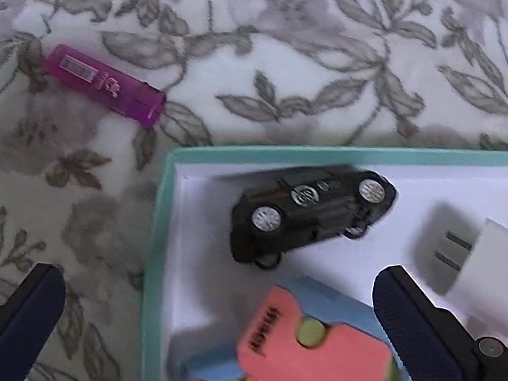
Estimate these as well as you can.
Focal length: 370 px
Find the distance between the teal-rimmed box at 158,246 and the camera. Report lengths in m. Its depth is about 0.14 meters.
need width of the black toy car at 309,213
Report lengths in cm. Maybe 3 centimeters.
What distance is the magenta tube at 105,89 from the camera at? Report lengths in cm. Looks like 19 centimeters.
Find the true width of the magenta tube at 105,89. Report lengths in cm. Roughly 2 centimeters.
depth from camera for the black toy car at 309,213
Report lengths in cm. It's roughly 14 centimeters from the lens.
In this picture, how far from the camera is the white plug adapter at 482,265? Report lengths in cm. Around 13 centimeters.
